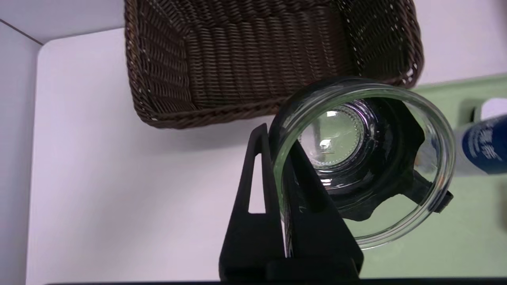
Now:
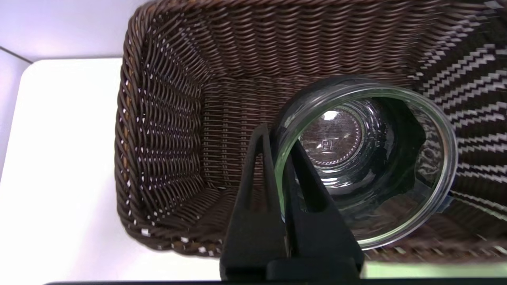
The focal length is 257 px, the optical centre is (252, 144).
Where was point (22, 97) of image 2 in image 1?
[39, 71]
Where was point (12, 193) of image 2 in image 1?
[43, 146]
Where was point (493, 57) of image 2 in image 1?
out of view
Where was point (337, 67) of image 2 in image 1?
[283, 7]
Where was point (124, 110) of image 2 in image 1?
[130, 42]
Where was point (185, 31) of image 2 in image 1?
out of view
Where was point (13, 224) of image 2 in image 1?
[49, 168]
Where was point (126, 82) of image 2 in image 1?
[129, 23]
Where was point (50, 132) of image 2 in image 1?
[67, 95]
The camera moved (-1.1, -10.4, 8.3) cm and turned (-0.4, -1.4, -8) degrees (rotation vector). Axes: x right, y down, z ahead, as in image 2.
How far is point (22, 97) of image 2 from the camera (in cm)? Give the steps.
Match in image 1: (39, 71)
Lens distortion: small
Without the rotation = (39, 71) rotated by (0.4, 1.4, 8) degrees = (61, 42)
Shift in y = 42 − 97 = -55 px
Pixels from centre = 42 − 144 = -102 px
Depth = (focal length × move down − pixels from centre × move ahead) ÷ shift = (257 × (-10.4) − (-102) × 8.3) ÷ (-55) = (-2672.8 − (-846.6)) ÷ (-55) = -1826.2 ÷ (-55) = 33.2 cm
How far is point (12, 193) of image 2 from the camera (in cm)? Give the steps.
Match in image 1: (43, 146)
Lens distortion: small
Without the rotation = (43, 146) rotated by (0.4, 1.4, 8) degrees = (55, 116)
Shift in y = 116 − 193 = -77 px
Pixels from centre = 116 − 144 = -28 px
Depth = (focal length × move down − pixels from centre × move ahead) ÷ shift = (257 × (-10.4) − (-28) × 8.3) ÷ (-77) = (-2672.8 − (-232.4)) ÷ (-77) = -2440.4 ÷ (-77) = 31.7 cm
